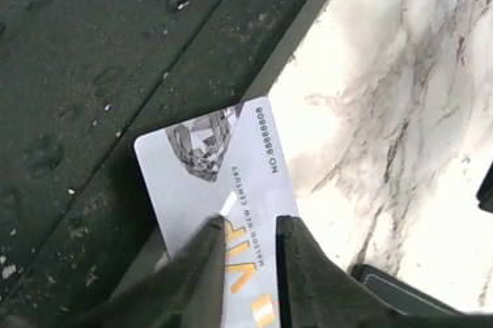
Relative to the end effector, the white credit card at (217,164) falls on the left.
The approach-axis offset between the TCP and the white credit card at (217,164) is 3.1 cm.
